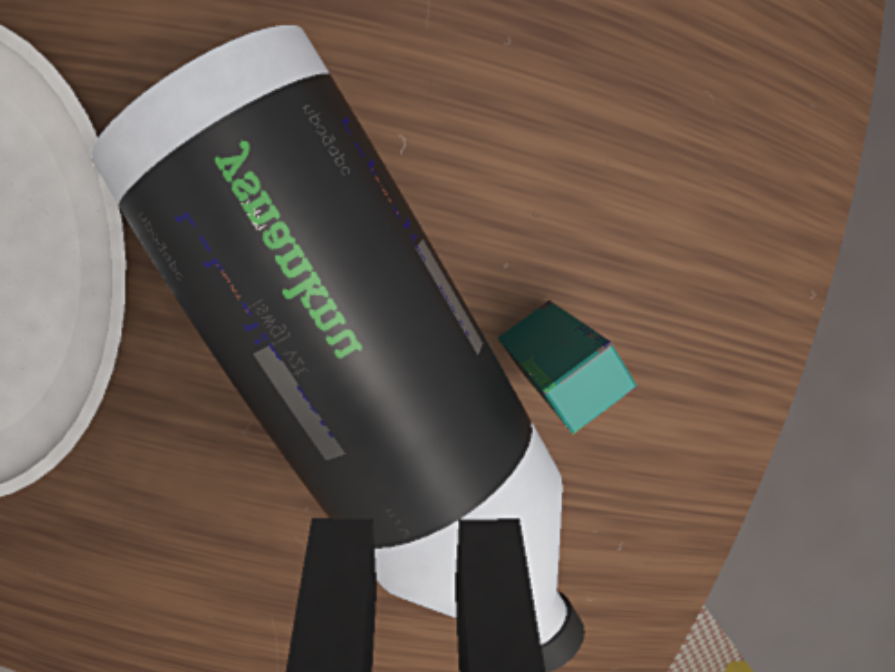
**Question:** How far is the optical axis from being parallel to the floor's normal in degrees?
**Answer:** 16°.

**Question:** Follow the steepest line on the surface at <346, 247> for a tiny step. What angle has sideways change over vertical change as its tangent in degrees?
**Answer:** 63°.

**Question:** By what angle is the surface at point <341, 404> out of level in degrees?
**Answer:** 8°.

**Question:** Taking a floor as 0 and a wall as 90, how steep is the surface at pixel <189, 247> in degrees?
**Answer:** 29°.

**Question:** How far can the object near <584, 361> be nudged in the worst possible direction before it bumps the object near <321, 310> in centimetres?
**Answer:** 0.5 centimeters.

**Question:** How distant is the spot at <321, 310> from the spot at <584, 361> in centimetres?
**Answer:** 6.9 centimeters.

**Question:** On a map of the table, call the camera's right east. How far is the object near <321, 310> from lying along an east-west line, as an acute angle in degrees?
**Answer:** 61°.

